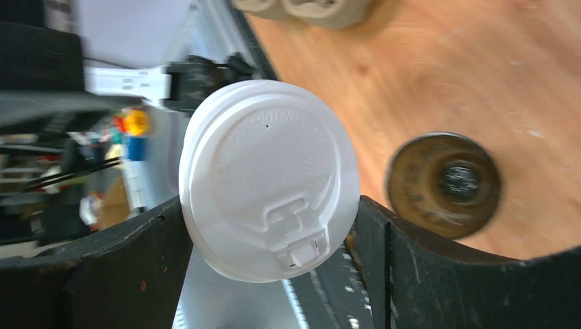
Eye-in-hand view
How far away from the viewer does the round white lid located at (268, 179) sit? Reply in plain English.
Around 12.3 cm.
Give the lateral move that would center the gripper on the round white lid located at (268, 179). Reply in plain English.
0.2 cm to the left or so.
